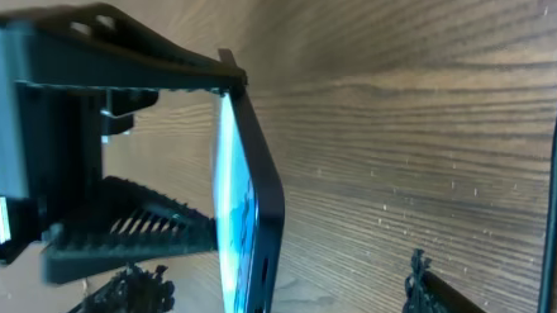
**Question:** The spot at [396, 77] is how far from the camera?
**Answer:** 240 mm.

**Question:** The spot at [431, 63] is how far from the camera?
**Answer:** 219 mm.

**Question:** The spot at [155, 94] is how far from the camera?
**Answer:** 270 mm.

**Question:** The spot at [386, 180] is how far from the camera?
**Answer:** 258 mm.

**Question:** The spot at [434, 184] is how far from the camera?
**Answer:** 227 mm.

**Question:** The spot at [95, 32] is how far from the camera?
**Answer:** 166 mm.

